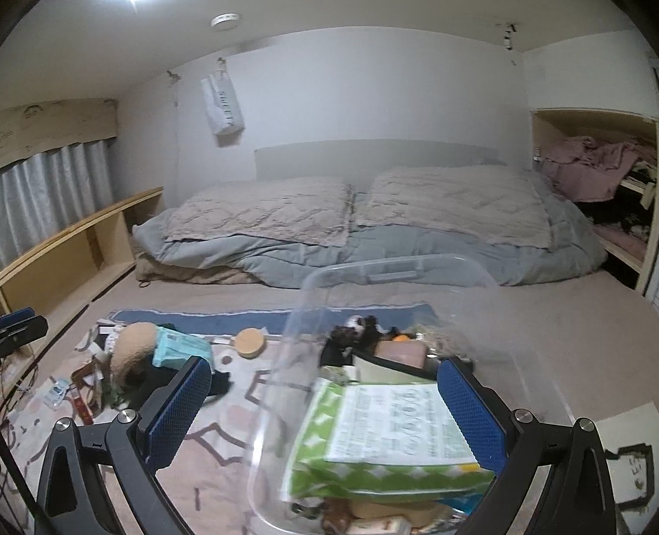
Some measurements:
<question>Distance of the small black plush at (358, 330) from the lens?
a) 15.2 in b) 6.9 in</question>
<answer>a) 15.2 in</answer>
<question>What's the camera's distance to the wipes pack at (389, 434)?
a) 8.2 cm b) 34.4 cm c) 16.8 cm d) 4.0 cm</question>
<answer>c) 16.8 cm</answer>
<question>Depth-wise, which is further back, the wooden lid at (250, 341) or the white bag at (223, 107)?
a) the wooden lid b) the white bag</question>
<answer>b) the white bag</answer>
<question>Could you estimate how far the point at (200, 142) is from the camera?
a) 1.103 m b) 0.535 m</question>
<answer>a) 1.103 m</answer>
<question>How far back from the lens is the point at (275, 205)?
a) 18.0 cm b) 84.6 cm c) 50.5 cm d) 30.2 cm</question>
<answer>b) 84.6 cm</answer>
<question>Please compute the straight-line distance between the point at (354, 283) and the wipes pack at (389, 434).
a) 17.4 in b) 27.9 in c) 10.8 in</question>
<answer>c) 10.8 in</answer>
